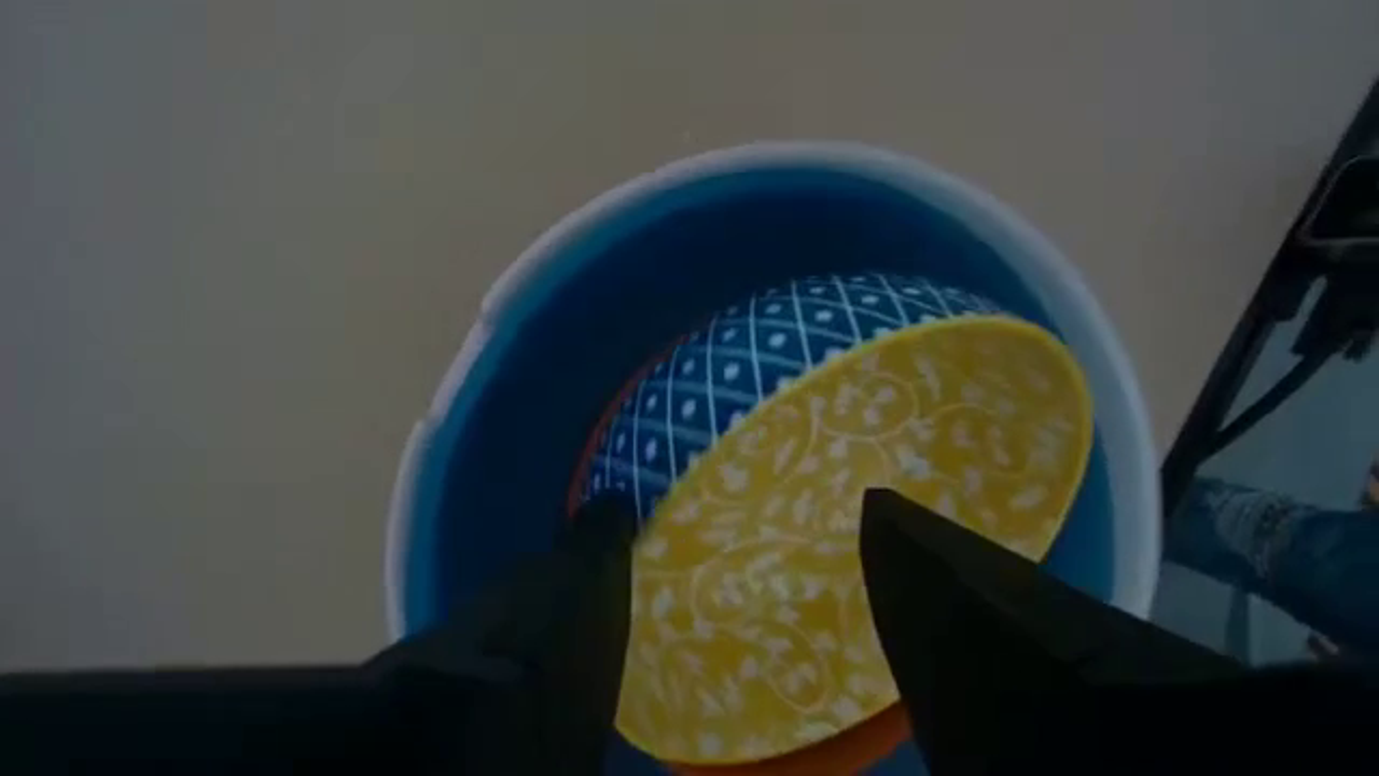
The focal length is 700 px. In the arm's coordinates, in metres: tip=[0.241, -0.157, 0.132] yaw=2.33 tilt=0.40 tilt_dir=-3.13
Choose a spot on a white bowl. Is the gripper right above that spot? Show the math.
White bowl: pixel (434, 434)
Spot straight below the gripper: (613, 426)
Offset right in the image ≈ -0.052 m
Offset up in the image ≈ 0.009 m
Image right, in the arm's axes = (cos(yaw), sin(yaw)) = (cos(2.33), sin(2.33)) = (-0.688, 0.725)
Image up, in the arm's axes = (-sin(yaw), cos(yaw)) = (-0.725, -0.688)
Move = offset right × image right + offset up × image up = -0.052 × (-0.688, 0.725) + 0.009 × (-0.725, -0.688) = (0.029, -0.044) m
Goal = tip + move = (0.241, -0.157) + (0.029, -0.044) = (0.270, -0.201) m
Length of the move = √(0.029² + (-0.044)²) = 0.053 m
Lined up (within 0.02 m)? 0.053 ≥ 0.02, so no
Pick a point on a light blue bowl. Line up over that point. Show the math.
Light blue bowl: pixel (649, 259)
Spot straight below the gripper: (613, 426)
Offset right in the image ≈ -0.003 m
Offset up in the image ≈ 0.047 m
Image right, in the arm's axes = (cos(yaw), sin(yaw)) = (cos(2.33), sin(2.33)) = (-0.688, 0.725)
Image up, in the arm's axes = (-sin(yaw), cos(yaw)) = (-0.725, -0.688)
Move = offset right × image right + offset up × image up = -0.003 × (-0.688, 0.725) + 0.047 × (-0.725, -0.688) = (-0.032, -0.035) m
Goal = tip + move = (0.241, -0.157) + (-0.032, -0.035) = (0.209, -0.192) m
Length of the move = √((-0.032)² + (-0.035)²) = 0.047 m
Lined up to begin with (within 0.02 m)? 0.047 ≥ 0.02, so no
